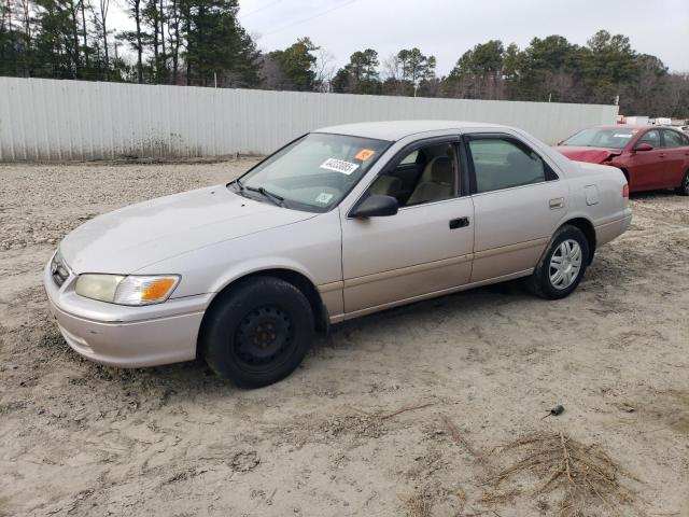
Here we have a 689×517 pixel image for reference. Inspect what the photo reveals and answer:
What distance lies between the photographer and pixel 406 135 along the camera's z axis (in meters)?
4.32

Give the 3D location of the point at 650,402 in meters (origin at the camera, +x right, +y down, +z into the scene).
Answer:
(1.89, 0.89, 3.57)

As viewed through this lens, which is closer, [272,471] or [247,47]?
[272,471]

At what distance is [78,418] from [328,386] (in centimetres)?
148

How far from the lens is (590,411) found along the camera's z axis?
343 cm

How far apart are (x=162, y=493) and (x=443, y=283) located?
2.51m

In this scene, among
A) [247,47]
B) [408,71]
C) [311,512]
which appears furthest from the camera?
[408,71]

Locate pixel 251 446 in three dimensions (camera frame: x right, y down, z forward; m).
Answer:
(-0.49, 1.00, 3.07)

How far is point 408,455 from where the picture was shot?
3020mm

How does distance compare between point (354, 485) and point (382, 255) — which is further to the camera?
point (382, 255)

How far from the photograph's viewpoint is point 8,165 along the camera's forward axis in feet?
45.1

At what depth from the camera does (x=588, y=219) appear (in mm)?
5230

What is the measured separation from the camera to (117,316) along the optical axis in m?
3.15

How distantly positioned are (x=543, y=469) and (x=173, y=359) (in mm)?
2083

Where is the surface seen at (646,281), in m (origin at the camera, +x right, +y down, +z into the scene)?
(3.11, 0.24, 5.95)

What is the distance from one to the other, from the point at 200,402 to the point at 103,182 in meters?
9.02

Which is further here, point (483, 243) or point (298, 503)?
point (483, 243)

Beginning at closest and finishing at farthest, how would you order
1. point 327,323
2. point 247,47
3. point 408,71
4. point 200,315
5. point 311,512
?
point 311,512, point 200,315, point 327,323, point 247,47, point 408,71

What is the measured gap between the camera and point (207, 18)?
37938mm

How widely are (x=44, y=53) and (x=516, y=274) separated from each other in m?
36.2

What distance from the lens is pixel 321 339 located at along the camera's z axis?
14.5ft

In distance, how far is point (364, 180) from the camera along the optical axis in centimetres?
397

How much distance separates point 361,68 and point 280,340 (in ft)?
201
